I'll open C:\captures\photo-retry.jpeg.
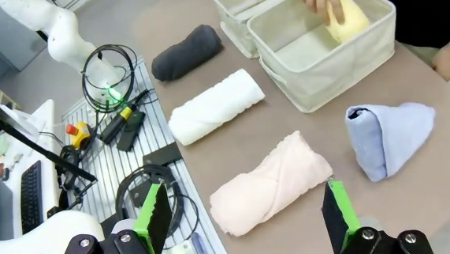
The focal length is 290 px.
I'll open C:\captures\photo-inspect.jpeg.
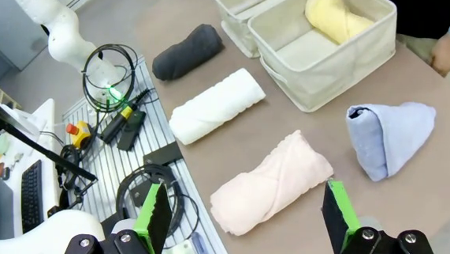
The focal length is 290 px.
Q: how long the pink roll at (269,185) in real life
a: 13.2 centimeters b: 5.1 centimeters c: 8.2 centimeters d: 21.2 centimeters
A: d: 21.2 centimeters
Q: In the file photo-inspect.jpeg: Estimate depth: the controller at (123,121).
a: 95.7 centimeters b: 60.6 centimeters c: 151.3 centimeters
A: a: 95.7 centimeters
